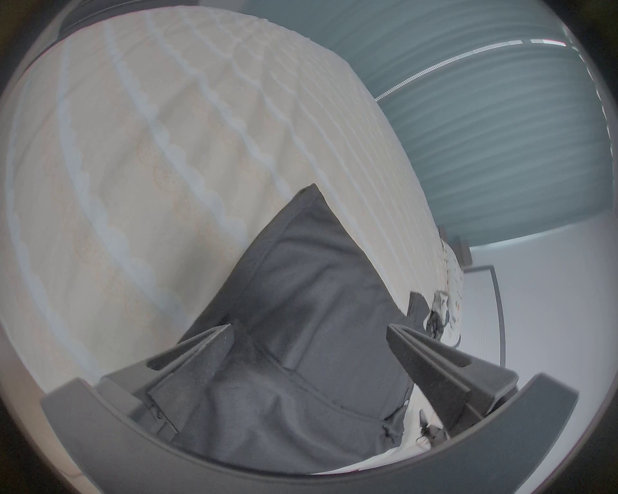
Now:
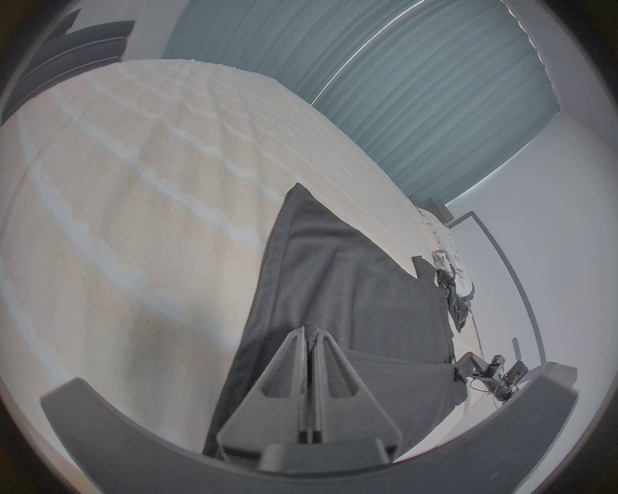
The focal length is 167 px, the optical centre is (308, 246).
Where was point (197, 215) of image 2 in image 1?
[193, 193]
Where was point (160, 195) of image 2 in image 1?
[164, 162]
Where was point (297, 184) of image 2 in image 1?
[313, 185]
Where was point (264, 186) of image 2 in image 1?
[277, 176]
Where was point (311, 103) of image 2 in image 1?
[376, 98]
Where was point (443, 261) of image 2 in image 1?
[442, 305]
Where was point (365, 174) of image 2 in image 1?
[401, 190]
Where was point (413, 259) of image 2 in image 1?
[411, 294]
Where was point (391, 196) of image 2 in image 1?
[419, 221]
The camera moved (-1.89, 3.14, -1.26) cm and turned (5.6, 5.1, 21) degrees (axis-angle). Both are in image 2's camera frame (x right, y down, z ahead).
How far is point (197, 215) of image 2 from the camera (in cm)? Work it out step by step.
Match in image 1: (193, 193)
Lens distortion: too large to triangulate
Estimated depth ≈ 12.1 cm
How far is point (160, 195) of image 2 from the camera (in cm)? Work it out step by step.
Match in image 1: (164, 162)
Lens distortion: too large to triangulate
Estimated depth ≈ 10.6 cm
